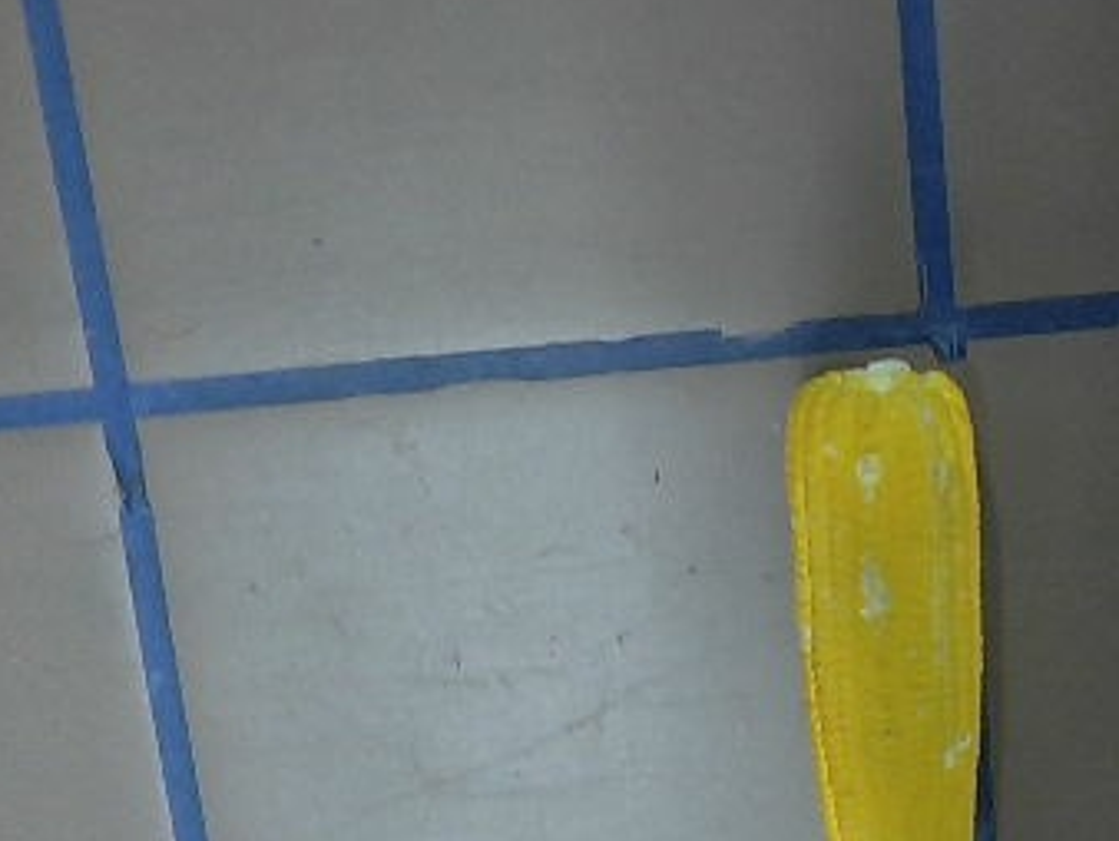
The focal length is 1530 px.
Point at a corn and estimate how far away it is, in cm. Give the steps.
Pixel: (878, 438)
Edges: (809, 686), (977, 674)
Size in the image = sqrt((977 - 809)**2 + (686 - 674)**2) = 168 px
Physical size ~ 4.5 cm
Distance = focal length * physical size / size in the image = 1530 * 4.5 / 168 = 41.0 cm
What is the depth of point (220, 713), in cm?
46.0
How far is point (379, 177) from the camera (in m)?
0.425
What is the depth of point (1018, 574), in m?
0.447
